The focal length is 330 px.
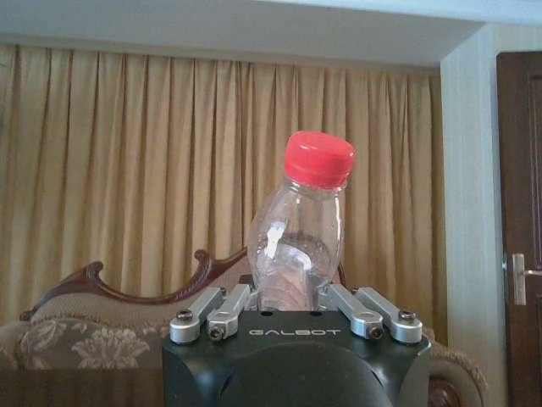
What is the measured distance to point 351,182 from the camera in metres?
2.477

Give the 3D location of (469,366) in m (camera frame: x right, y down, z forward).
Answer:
(0.625, 0.501, 1.012)

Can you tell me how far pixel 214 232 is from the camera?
2.348 meters

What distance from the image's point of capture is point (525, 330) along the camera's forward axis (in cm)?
154.9

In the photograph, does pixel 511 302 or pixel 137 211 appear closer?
pixel 511 302

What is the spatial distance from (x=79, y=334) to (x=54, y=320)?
0.143 m

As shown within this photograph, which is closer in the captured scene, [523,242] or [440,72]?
[523,242]

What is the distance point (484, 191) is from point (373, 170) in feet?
2.892

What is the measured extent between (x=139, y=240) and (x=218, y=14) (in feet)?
5.049

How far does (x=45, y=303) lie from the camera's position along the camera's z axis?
1.697 metres

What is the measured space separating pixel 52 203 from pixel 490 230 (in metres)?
2.742

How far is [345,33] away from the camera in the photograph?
1.997 m

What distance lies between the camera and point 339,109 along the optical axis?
2.588 meters

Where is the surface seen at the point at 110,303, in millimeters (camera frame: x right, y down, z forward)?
(-828, 519, 1736)

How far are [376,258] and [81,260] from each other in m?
2.123

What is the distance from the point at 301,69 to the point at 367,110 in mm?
612

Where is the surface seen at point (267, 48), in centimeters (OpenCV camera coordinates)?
(-0.1, -105.1, 222.0)

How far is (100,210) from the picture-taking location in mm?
2310

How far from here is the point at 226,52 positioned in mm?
2354

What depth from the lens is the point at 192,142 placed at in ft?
7.927

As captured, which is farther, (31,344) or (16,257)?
(16,257)
